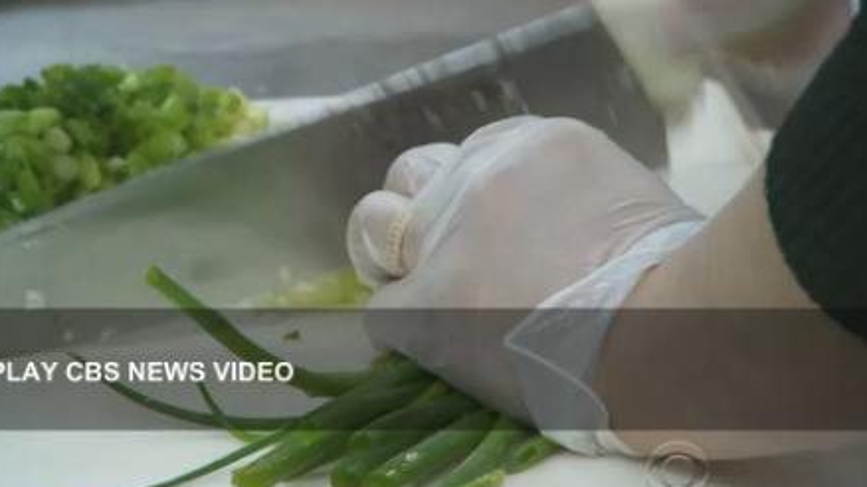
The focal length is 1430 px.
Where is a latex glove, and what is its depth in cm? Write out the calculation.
Pixel: (515, 264)
Opposite edges: (381, 347), (646, 169)
Size in the image = sqrt((646 - 381)^2 + (347 - 169)^2) = 319 px
Actual size: about 10.5 cm
Distance from the camera = focal length * actual size / size in the image = 1430 * 10.5 / 319 = 47.1 cm
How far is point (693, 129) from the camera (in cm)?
53.2
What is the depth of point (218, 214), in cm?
51.9
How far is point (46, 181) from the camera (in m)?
0.547
